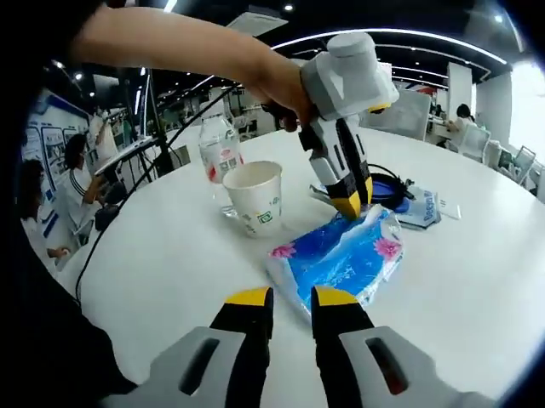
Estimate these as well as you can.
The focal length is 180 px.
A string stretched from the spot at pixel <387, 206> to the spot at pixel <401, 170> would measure 9 inches.
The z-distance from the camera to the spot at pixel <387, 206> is 10 inches.
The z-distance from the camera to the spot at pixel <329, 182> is 7 inches.
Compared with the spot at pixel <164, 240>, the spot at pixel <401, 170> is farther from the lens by 6 inches.
